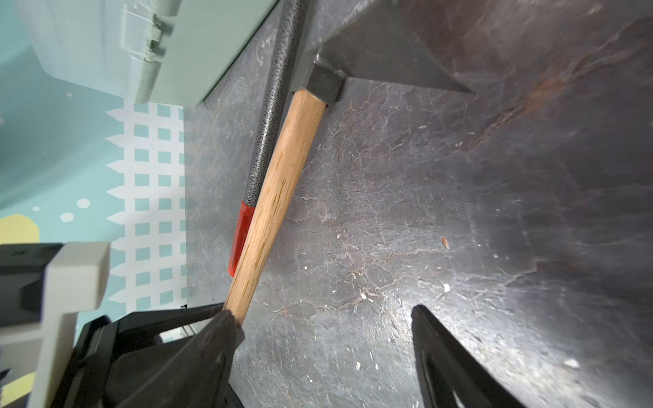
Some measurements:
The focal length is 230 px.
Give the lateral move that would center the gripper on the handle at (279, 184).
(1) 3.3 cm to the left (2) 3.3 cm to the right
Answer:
(1) 3.3 cm to the left
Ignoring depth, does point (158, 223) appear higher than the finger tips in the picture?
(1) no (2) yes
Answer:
(2) yes
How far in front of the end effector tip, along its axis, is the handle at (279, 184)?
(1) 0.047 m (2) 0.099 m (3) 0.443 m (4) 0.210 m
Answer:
(2) 0.099 m
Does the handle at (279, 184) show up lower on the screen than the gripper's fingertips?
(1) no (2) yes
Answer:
(1) no
